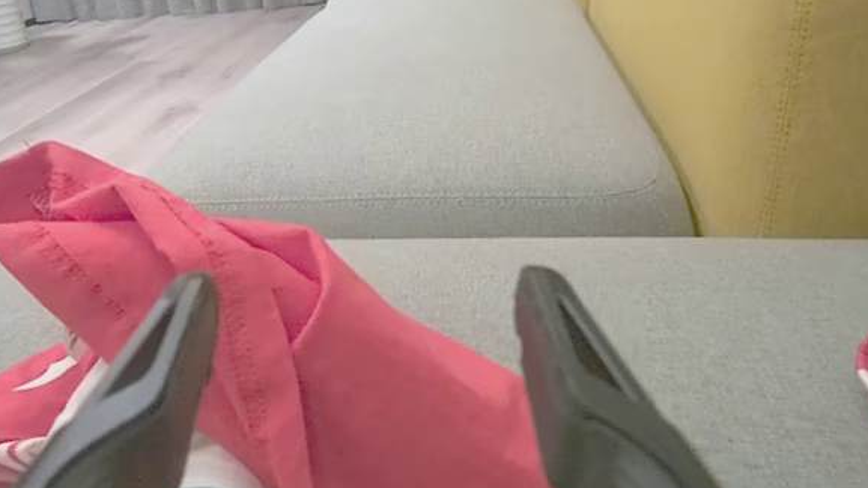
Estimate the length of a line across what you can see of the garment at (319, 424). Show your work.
True size ≈ 6.8 cm
Endpoints: (262, 486), (415, 322)
Size in the image = √((415 - 262)² + (486 - 322)²) = 224 px
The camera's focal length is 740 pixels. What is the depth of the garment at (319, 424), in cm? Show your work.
Distance = focal length × true size / size in the image = 740 × 6.8 / 224 = 22.5 cm
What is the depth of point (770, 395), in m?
0.322
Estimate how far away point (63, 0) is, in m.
4.073
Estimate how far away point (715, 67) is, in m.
0.643
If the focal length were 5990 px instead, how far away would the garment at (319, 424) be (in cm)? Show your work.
Distance = focal length × true size / size in the image = 5990 × 6.8 / 224 = 181.8 cm
